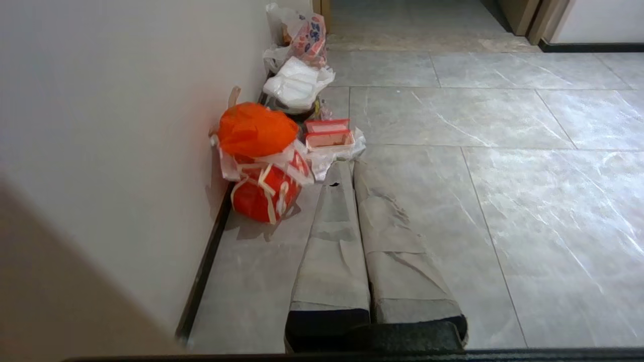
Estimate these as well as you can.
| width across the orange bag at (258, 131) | 19 cm |
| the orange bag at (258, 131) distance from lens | 77 cm |
